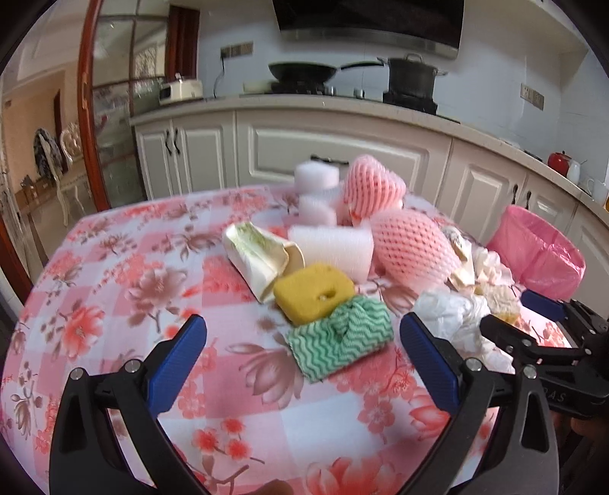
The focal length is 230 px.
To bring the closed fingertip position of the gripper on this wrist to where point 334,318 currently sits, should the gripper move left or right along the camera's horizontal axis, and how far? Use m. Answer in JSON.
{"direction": "right", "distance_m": 0.025}

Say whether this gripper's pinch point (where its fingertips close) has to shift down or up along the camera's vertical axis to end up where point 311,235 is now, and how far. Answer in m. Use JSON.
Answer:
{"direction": "up", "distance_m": 0.050}

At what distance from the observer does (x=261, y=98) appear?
0.65 metres

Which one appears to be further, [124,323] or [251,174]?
[251,174]

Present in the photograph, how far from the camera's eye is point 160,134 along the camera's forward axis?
905 mm

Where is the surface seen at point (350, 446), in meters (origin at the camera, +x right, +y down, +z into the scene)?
(0.034, 0.139, 0.121)

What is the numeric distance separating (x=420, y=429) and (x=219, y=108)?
98.0 cm

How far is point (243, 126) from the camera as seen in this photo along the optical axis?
0.76 metres

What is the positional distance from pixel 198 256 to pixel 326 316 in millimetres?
186

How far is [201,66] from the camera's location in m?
1.15

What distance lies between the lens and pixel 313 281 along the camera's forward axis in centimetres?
21.5

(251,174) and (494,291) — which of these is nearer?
(494,291)

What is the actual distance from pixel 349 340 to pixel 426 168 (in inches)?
25.50

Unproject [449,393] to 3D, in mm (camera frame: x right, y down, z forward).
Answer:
(51, 50, 58)

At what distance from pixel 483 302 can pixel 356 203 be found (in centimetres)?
19.4

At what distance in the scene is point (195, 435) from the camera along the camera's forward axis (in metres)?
0.12

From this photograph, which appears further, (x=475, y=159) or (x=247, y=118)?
(x=247, y=118)

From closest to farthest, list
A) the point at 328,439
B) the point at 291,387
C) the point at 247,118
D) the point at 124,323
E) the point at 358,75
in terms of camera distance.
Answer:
the point at 328,439, the point at 291,387, the point at 124,323, the point at 247,118, the point at 358,75

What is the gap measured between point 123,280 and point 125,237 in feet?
0.39

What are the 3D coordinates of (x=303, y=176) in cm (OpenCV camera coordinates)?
(0.1, -13.0, 40.2)

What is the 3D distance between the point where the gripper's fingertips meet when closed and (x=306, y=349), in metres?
0.06

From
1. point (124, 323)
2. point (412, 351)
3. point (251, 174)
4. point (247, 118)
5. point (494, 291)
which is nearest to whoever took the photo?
point (412, 351)

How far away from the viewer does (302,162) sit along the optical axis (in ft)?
2.50

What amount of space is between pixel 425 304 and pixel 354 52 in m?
1.29

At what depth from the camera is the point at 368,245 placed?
0.774ft

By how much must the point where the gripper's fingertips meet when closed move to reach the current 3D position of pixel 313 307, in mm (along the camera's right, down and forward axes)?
(9, 12, 57)

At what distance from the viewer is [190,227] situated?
1.102ft
